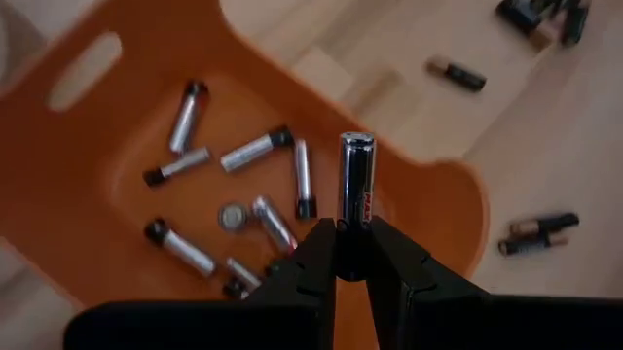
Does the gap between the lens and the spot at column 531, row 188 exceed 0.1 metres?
yes
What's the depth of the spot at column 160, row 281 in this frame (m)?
0.179 metres from the camera.
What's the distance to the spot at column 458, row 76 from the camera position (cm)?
Roughly 22.5 centimetres from the viewpoint.
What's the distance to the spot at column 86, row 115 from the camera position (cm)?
The depth is 16.9 centimetres.
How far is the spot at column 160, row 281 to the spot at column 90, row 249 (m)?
Best guess: 0.041 metres.
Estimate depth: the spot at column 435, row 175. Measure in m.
It's 0.154 metres away.
